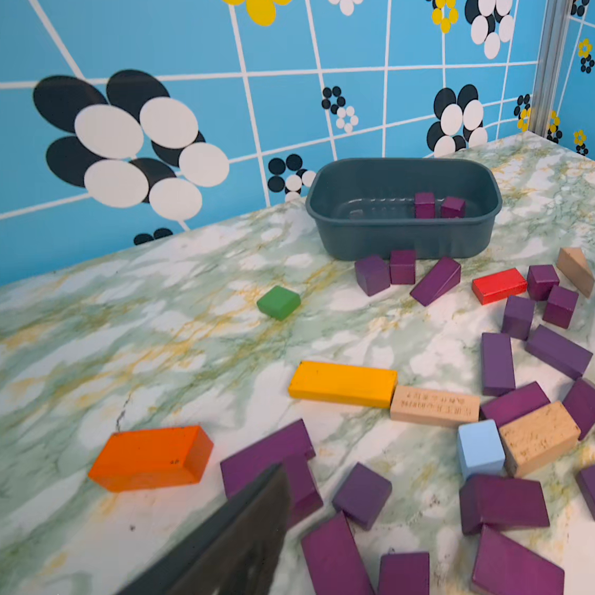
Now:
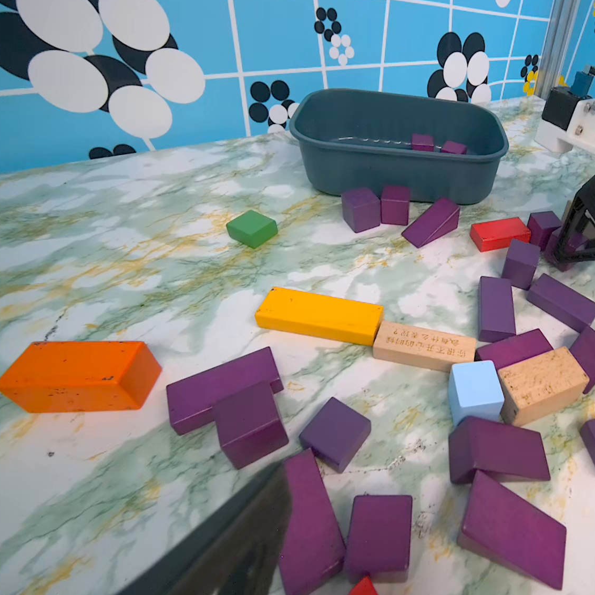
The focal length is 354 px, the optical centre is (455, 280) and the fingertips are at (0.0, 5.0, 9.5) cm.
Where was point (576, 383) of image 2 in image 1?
[569, 436]
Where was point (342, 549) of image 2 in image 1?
out of view
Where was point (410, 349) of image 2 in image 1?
[422, 411]
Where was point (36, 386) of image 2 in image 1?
[119, 472]
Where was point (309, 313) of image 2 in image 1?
[333, 383]
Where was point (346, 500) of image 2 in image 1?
[375, 557]
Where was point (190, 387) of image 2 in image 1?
[239, 462]
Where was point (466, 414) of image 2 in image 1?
[472, 472]
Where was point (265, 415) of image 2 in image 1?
[303, 487]
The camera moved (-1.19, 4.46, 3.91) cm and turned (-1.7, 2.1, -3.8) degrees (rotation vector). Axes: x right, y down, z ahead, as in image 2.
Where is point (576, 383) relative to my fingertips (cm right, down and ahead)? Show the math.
Match in image 1: (569, 436)
Lens distortion: small, but non-square pixels can throw off triangulation
Estimated depth ≈ 24.2 cm
Right of the camera ≈ 8.3 cm
Down from the camera ≈ 6.6 cm
Offset = (right, down, depth) − fingertips = (8.3, 6.6, 24.2) − (0.0, 5.0, 9.5) = (8.3, 1.6, 14.7) cm
Between the fingers? no
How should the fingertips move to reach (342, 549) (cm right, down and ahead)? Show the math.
Match in image 1: out of view, so can't triangulate
Estimated depth ≈ 17.5 cm
Right of the camera ≈ -5.6 cm
Down from the camera ≈ 12.5 cm
Offset = (right, down, depth) − fingertips = (-5.6, 12.5, 17.5) − (0.0, 5.0, 9.5) = (-5.6, 7.5, 8.0) cm
Between the fingers? no
